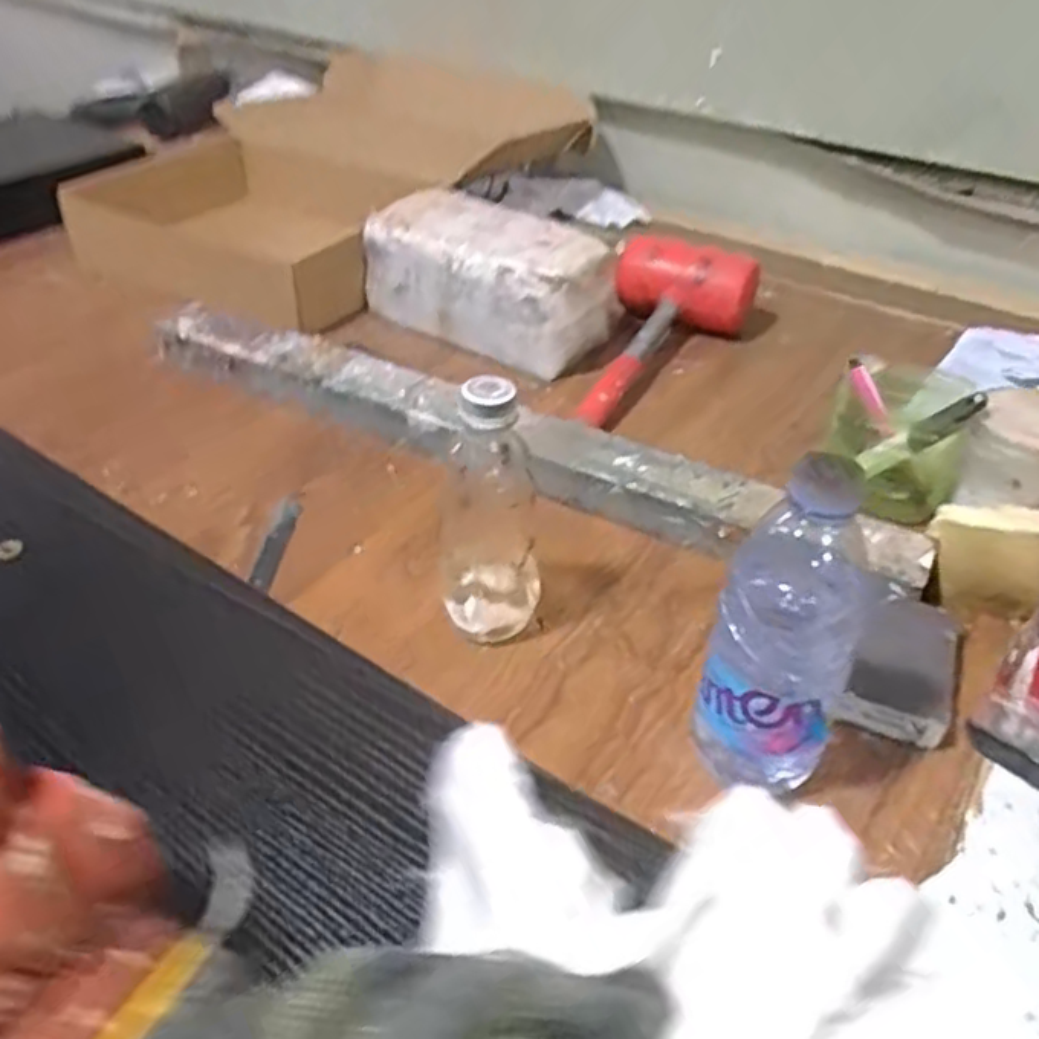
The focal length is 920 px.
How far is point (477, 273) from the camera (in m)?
0.821
